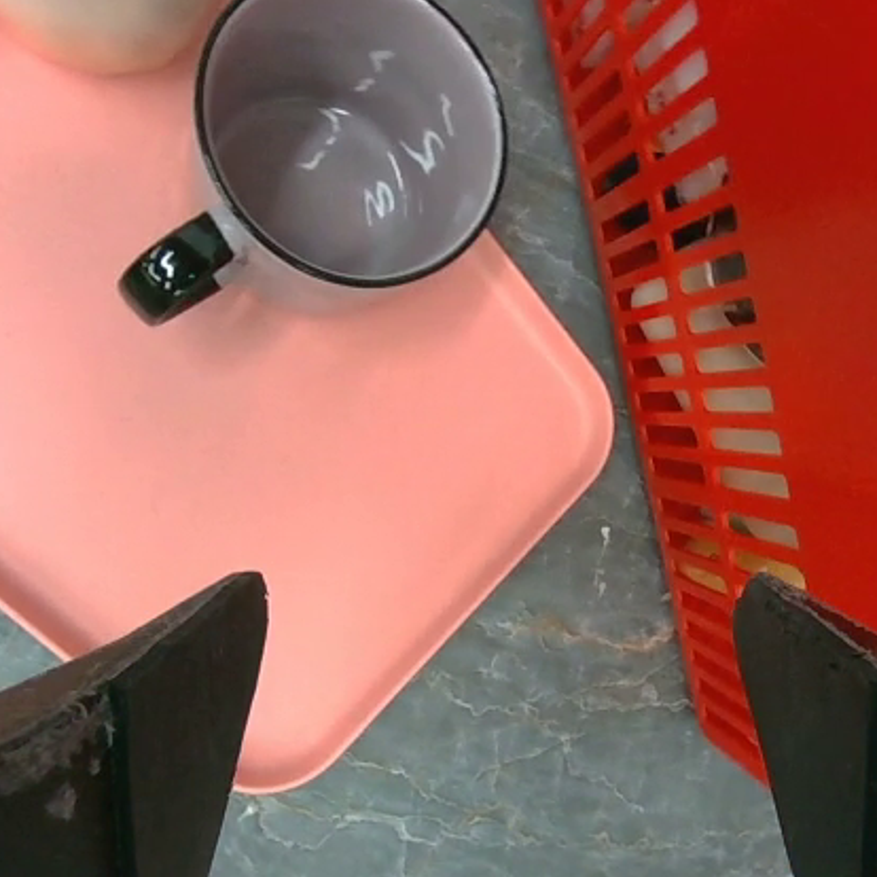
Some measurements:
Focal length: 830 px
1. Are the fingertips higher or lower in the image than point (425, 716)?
higher
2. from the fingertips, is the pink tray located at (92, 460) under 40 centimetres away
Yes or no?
yes
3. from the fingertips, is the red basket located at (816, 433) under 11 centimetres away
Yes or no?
no
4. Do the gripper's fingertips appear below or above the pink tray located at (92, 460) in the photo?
below
